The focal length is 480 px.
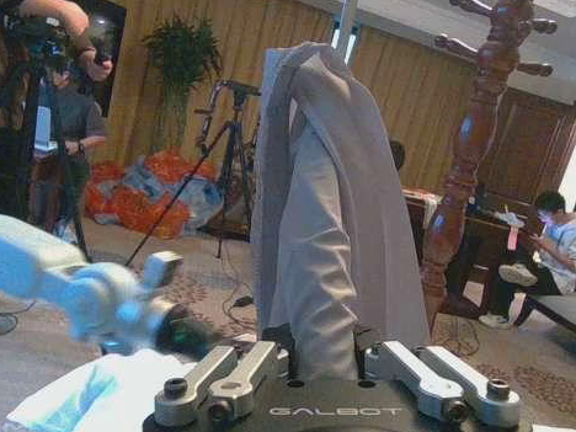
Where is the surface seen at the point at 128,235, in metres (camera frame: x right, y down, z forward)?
(-1.170, 0.146, 3.561)

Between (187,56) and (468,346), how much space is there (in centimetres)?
338.7

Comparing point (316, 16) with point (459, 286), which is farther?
point (316, 16)

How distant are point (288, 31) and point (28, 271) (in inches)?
188.54

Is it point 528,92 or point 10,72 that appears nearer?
point 10,72

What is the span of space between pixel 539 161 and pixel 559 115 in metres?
0.49

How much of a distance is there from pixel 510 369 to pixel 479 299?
1.16 m

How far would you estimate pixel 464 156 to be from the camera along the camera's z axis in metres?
1.06

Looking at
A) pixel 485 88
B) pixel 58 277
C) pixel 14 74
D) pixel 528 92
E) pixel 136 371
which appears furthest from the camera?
pixel 528 92

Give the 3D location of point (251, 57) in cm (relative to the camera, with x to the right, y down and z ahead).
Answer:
(-36.7, -161.7, 495.0)

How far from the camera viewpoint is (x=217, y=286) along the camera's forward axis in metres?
3.05

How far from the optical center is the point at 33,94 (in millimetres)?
1680

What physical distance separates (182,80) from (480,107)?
12.620 ft

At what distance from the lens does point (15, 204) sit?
1775mm

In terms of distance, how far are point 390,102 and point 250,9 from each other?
181.8 centimetres

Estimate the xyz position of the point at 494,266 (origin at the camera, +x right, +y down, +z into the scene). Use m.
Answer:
(1.662, 0.407, 3.836)

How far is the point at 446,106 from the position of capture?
5.53 m

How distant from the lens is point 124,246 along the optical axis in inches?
129.91

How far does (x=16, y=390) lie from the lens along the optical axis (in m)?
1.60

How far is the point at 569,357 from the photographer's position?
3511mm

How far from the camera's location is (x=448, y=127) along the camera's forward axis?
18.299ft

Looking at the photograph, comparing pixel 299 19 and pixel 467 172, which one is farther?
pixel 299 19

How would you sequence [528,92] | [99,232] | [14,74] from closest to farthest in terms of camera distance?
1. [14,74]
2. [99,232]
3. [528,92]
